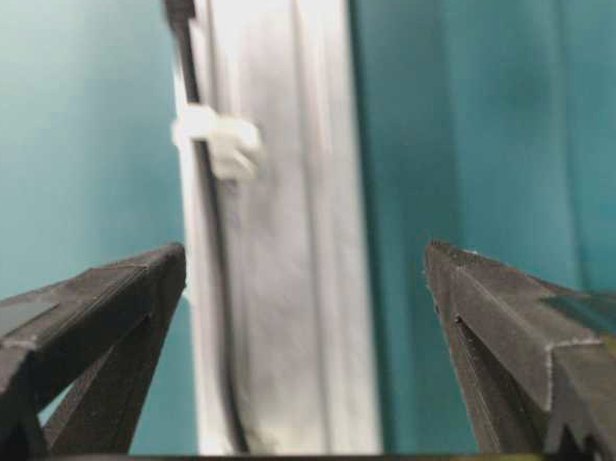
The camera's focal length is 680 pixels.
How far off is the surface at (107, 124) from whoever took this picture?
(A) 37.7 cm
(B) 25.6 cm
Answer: B
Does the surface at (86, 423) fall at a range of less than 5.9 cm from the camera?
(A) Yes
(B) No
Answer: B
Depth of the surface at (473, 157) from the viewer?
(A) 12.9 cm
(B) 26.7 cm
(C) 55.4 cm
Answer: B
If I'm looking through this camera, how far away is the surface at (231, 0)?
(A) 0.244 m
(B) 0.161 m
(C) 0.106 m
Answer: A
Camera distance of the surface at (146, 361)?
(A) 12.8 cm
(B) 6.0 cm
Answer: A
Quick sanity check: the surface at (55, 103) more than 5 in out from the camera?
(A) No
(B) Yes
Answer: B
